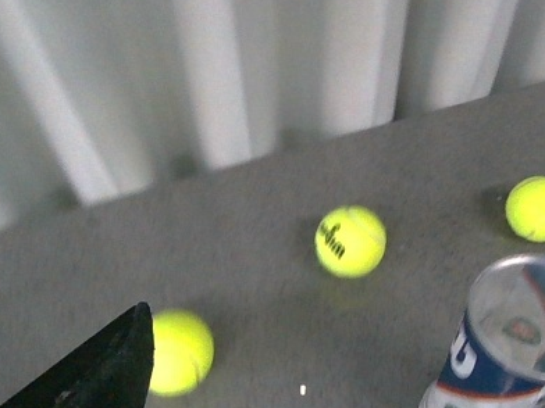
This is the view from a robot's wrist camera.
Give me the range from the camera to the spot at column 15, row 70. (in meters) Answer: 0.491 metres, roughly.
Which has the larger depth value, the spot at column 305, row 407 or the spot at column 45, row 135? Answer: I'd go with the spot at column 45, row 135.
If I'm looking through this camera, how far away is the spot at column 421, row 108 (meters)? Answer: 0.698 metres, roughly.
